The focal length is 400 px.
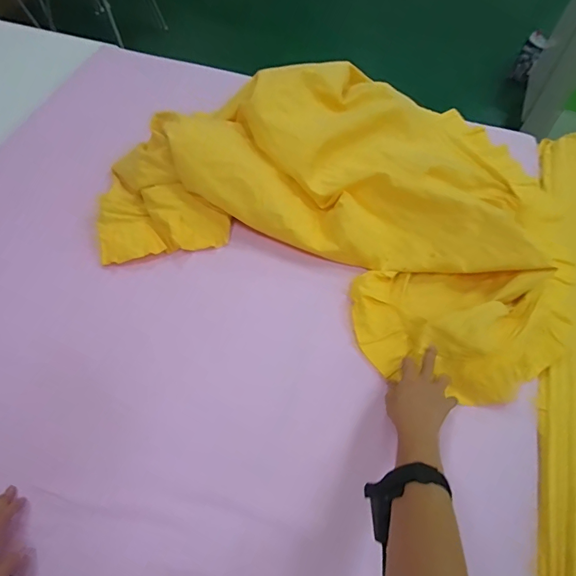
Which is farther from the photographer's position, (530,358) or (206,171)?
(206,171)

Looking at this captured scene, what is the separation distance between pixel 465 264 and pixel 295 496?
19.89 inches

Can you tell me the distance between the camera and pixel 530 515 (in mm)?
569

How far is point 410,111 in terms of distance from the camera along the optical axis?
3.369 ft

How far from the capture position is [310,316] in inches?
29.78

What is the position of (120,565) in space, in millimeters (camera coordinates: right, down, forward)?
(-233, 387, 530)

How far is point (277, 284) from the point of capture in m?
0.80

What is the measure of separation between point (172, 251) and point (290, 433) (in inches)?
16.50

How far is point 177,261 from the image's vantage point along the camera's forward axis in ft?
2.65

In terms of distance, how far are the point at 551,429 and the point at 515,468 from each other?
0.332 feet

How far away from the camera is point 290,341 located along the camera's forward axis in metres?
0.74

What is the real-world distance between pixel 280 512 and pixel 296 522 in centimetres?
2.8

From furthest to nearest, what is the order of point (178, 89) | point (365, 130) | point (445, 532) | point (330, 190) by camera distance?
point (178, 89)
point (365, 130)
point (330, 190)
point (445, 532)

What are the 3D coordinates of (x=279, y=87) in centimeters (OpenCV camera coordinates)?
(-2.0, -43.3, 91.4)

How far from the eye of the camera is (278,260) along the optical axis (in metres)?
0.82

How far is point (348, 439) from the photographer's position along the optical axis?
61.3 cm

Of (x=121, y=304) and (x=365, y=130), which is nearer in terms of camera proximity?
(x=121, y=304)

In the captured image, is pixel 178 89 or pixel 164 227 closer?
pixel 164 227

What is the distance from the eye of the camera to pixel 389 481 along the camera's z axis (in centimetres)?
45.3

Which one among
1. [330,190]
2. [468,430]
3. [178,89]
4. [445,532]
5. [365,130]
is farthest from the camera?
[178,89]

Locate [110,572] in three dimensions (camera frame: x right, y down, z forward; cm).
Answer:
(-24.5, 39.1, 52.2)

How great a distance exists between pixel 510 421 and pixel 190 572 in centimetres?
53.2

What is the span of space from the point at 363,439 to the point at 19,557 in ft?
1.60
